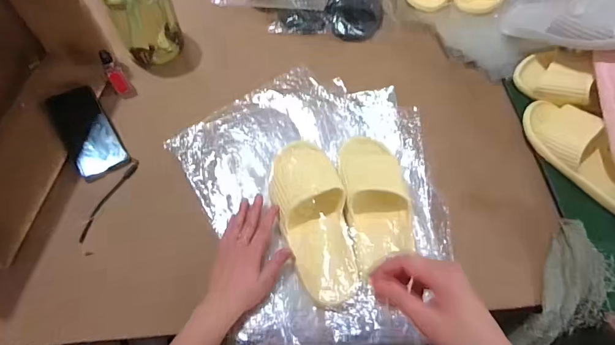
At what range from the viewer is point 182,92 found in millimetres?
713

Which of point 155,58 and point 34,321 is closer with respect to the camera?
point 34,321

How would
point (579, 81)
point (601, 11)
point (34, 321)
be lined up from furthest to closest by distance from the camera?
point (579, 81), point (601, 11), point (34, 321)

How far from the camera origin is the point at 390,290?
14.30 inches

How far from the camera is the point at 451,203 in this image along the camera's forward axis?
640 millimetres

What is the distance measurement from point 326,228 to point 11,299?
1.499 ft

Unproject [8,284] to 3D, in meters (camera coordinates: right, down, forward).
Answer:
(-0.425, 0.159, 0.522)

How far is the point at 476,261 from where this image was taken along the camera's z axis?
612 millimetres

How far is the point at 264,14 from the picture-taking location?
79.3cm

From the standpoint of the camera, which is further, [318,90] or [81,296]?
[318,90]

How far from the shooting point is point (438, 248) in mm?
575

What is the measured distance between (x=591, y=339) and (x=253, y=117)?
2.891 feet

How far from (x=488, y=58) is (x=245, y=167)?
22.07 inches

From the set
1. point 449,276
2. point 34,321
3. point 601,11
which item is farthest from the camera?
point 601,11

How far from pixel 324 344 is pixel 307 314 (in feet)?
0.152

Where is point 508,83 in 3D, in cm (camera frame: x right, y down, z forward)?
(40.3, -17.9, 73.9)

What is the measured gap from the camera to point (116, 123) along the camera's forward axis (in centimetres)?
64.1

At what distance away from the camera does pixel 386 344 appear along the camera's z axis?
515 mm

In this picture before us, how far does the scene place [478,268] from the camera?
60.9cm

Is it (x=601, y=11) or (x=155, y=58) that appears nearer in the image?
(x=601, y=11)

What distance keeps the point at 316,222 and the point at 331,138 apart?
0.645 ft

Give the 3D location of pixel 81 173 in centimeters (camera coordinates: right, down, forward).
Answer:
(-36.5, 0.1, 59.5)

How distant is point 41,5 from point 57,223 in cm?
39.6
